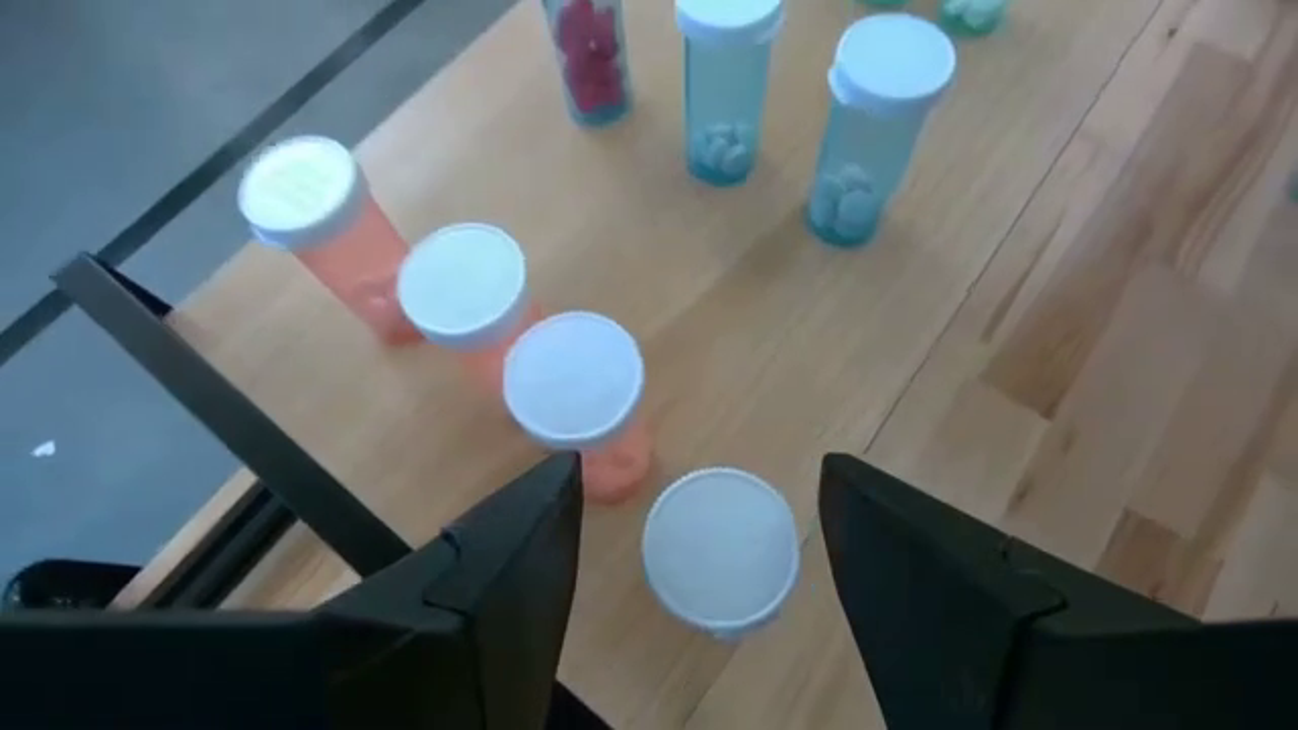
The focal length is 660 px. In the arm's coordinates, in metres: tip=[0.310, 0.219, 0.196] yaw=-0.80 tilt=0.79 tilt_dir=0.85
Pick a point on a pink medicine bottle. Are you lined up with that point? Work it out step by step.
Pink medicine bottle: pixel (574, 366)
Where the gripper would land if lowered straight down: (714, 488)
Error right in the picture ≈ -0.025 m
Error up in the picture ≈ 0.023 m
Picture right, in the arm's axes = (cos(yaw), sin(yaw)) = (cos(-0.80), sin(-0.80)) = (0.697, -0.717)
Picture up, in the arm's axes = (-sin(yaw), cos(yaw)) = (0.717, 0.697)
Move = error right * picture right + error up * picture up = -0.025 * (0.697, -0.717) + 0.023 * (0.717, 0.697) = (-0.001, 0.034) m
Goal = tip + move = (0.310, 0.219) + (-0.001, 0.034) = (0.309, 0.253) m
Distance to move = sqrt((-0.001)^2 + 0.034^2) = 0.034 m
Lined up (within 0.02 m)? 0.034 >= 0.02, so no
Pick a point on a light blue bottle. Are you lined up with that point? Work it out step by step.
Light blue bottle: pixel (895, 57)
Where the gripper would land if lowered straight down: (714, 488)
Error right in the picture ≈ 0.044 m
Error up in the picture ≈ 0.094 m
Picture right, in the arm's axes = (cos(yaw), sin(yaw)) = (cos(-0.80), sin(-0.80)) = (0.697, -0.717)
Picture up, in the arm's axes = (-sin(yaw), cos(yaw)) = (0.717, 0.697)
Move = error right * picture right + error up * picture up = 0.044 * (0.697, -0.717) + 0.094 * (0.717, 0.697) = (0.098, 0.034) m
Goal = tip + move = (0.310, 0.219) + (0.098, 0.034) = (0.408, 0.253) m
Distance to move = sqrt(0.098^2 + 0.034^2) = 0.104 m
Lined up (within 0.02 m)? 0.104 >= 0.02, so no
